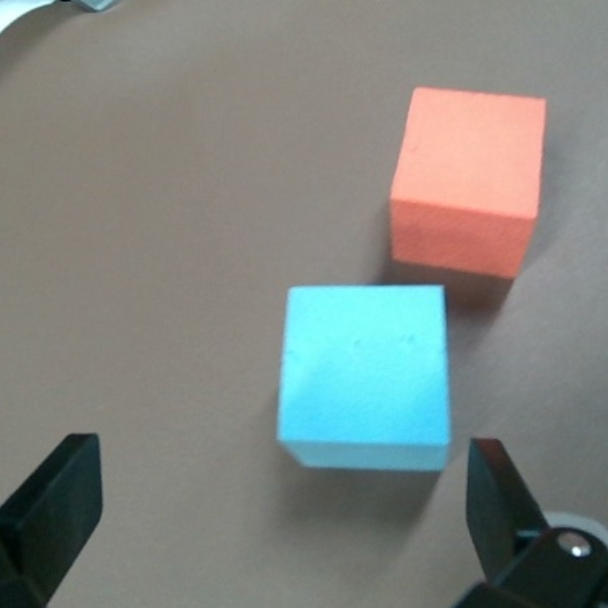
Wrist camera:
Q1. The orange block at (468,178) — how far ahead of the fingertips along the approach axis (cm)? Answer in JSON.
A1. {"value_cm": 10.6}

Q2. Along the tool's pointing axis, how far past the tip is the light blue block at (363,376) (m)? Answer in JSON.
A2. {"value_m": 0.063}

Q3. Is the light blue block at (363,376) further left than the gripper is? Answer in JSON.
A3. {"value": false}

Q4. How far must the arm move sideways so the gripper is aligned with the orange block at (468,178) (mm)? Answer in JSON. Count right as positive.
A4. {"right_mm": 71}

